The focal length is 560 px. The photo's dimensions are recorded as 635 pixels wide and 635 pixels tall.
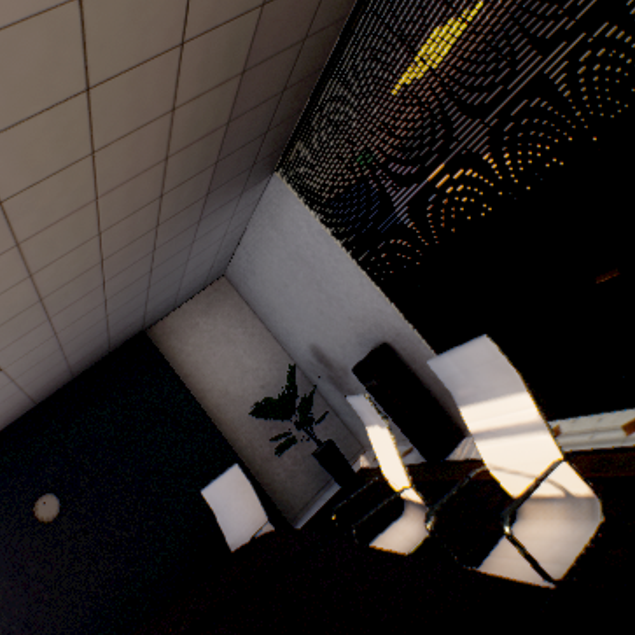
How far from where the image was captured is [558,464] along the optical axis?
2.34 metres

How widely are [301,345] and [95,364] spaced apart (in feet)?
8.49

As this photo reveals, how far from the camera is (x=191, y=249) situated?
17.9 ft

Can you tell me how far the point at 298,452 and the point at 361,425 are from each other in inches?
34.6

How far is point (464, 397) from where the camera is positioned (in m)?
2.80

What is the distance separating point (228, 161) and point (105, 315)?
7.13ft

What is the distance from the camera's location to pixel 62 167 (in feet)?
8.18

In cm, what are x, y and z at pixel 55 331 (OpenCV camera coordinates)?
(-224, 11, 457)

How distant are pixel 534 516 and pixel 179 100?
2555 millimetres

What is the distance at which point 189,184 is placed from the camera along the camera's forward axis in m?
3.90

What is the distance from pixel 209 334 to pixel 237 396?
882 mm

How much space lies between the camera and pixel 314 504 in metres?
7.38

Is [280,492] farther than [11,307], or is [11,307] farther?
[280,492]

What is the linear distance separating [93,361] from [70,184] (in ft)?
14.2

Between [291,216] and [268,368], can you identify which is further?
[268,368]

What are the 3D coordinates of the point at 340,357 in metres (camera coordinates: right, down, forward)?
(0.22, 0.42, 6.67)

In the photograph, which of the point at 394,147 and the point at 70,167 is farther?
the point at 394,147

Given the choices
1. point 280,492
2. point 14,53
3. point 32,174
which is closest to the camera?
point 14,53

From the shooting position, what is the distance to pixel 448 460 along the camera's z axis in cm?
540

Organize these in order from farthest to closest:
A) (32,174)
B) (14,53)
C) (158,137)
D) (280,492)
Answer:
1. (280,492)
2. (158,137)
3. (32,174)
4. (14,53)

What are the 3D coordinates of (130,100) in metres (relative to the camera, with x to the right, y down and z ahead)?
(-0.88, -1.02, 2.43)

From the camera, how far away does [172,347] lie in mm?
7341

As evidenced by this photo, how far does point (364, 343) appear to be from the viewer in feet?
19.7
